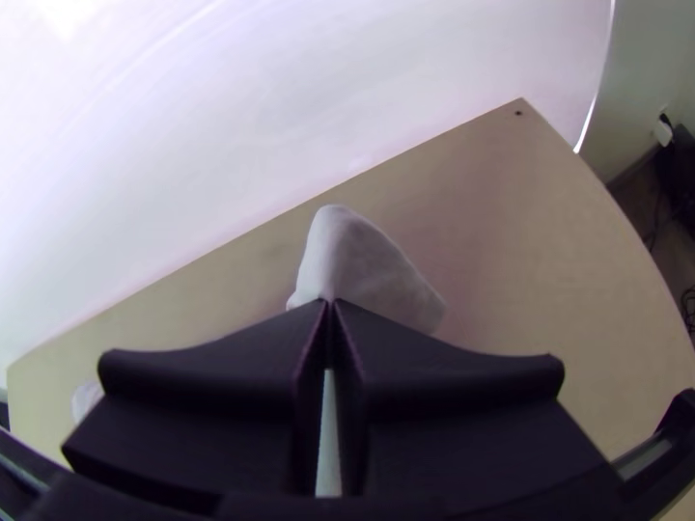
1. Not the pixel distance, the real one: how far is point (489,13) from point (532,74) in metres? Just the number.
0.131
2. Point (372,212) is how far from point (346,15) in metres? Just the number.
0.181
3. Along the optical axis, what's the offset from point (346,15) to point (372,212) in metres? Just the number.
0.092
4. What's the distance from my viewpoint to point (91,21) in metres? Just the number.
0.137
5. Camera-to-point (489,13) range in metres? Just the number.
0.247
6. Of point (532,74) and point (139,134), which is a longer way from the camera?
point (532,74)
